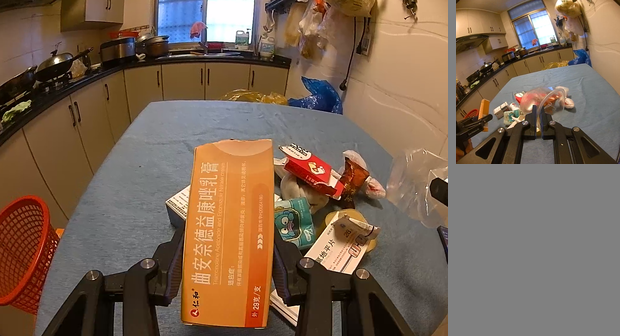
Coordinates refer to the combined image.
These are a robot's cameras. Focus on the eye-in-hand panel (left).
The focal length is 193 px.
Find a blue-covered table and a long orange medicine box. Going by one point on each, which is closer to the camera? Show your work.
Blue-covered table: pixel (172, 136), depth ~ 37.5 cm
Long orange medicine box: pixel (228, 230), depth ~ 9.2 cm
Comparison: 9.2 < 37.5
Closer: long orange medicine box
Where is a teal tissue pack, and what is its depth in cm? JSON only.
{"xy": [292, 223], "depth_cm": 18.6}
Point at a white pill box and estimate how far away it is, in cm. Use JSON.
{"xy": [335, 254], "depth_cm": 14.8}
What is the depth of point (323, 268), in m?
0.070
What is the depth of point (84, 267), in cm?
14.7
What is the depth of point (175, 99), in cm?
154.1
